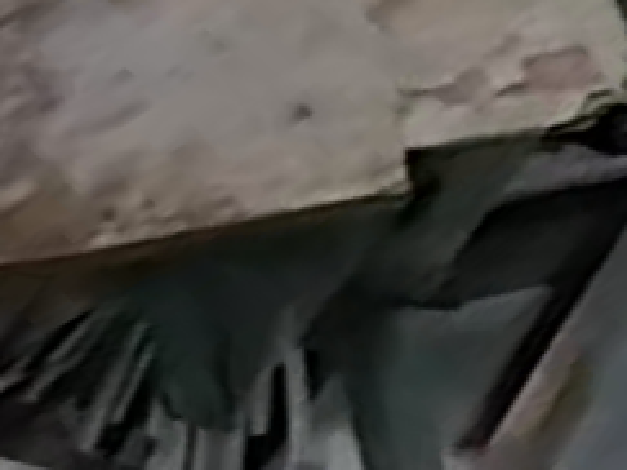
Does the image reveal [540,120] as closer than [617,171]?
Yes

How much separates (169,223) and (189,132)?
12.6cm

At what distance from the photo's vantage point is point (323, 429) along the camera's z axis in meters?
2.039

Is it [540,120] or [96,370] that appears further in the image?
[96,370]

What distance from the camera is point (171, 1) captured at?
5.083ft

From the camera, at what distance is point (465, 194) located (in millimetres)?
1524

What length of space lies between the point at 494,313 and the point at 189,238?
3.310 ft

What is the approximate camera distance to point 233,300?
1407 millimetres

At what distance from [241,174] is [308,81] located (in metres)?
0.130

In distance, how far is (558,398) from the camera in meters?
1.813

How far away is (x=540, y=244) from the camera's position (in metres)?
2.222

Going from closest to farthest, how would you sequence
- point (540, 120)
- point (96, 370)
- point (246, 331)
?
point (540, 120), point (246, 331), point (96, 370)

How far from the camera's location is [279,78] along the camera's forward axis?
4.426 feet

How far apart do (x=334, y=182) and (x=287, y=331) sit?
0.251m

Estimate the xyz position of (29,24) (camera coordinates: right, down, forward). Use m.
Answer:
(-0.237, -0.176, 1.518)

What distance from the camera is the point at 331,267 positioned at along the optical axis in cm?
141.5

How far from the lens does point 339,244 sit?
1.400 m

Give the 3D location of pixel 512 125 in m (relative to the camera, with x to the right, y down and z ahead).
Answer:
(0.144, -0.079, 1.298)

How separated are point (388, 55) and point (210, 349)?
0.270 metres

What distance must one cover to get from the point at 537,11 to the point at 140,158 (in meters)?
0.338

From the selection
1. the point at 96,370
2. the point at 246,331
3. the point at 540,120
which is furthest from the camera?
the point at 96,370

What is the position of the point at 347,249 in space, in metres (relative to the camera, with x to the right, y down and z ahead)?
(0.026, 0.011, 1.403)

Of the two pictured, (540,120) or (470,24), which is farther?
(470,24)
